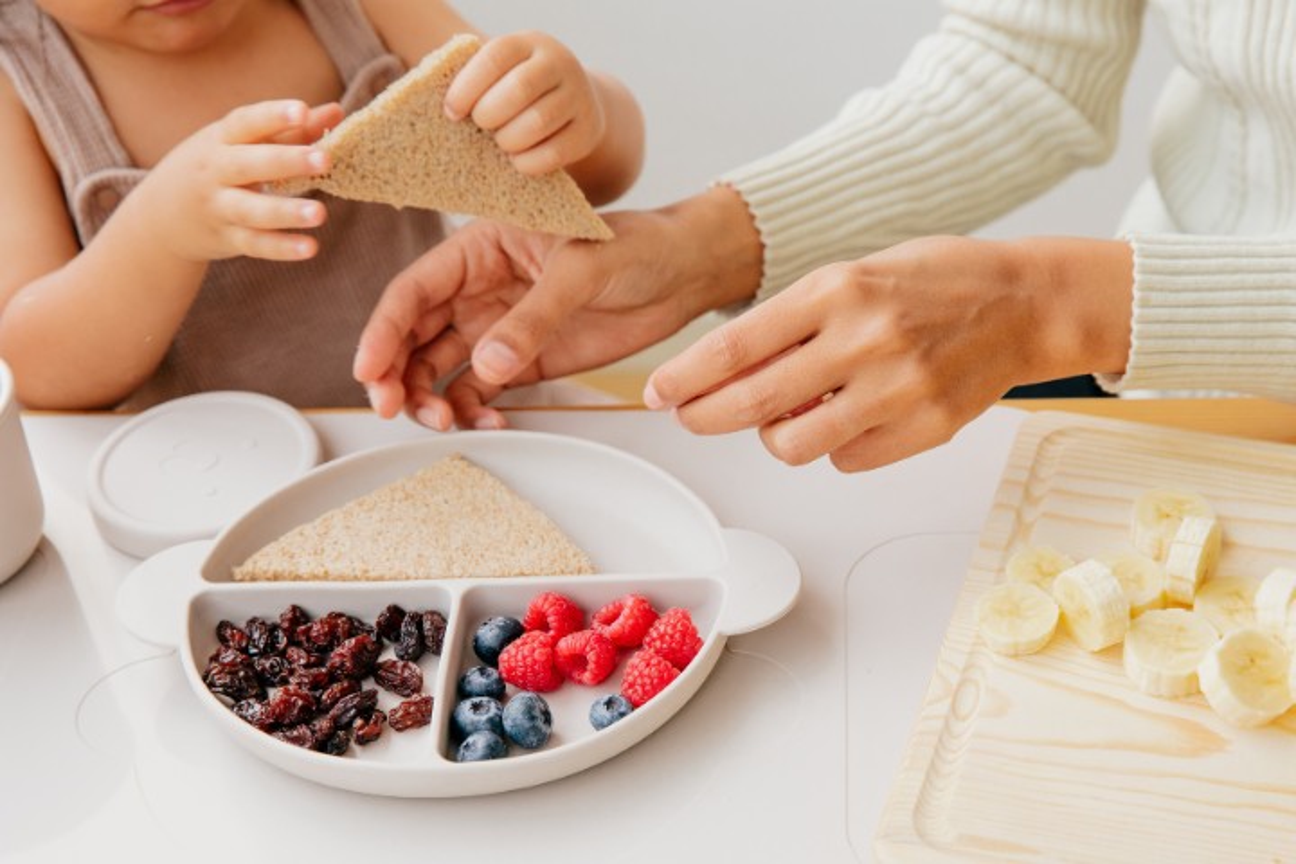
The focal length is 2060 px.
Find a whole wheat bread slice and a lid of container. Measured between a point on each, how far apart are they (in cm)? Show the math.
Whole wheat bread slice: at (425, 535), depth ≈ 71.9 cm
Lid of container: at (195, 467), depth ≈ 76.7 cm
Offset in the image plane ≈ 9.4 cm
Depth offset = 76.7 − 71.9 = 4.8 cm
Straight-line distance = √(offset in the image plane² + depth offset²) = √(9.4² + 4.8²) = 10.6 cm
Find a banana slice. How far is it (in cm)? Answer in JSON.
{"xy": [1246, 677], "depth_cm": 62.1}
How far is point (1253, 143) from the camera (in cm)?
84.4
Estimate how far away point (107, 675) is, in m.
0.678
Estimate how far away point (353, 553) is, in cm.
70.9
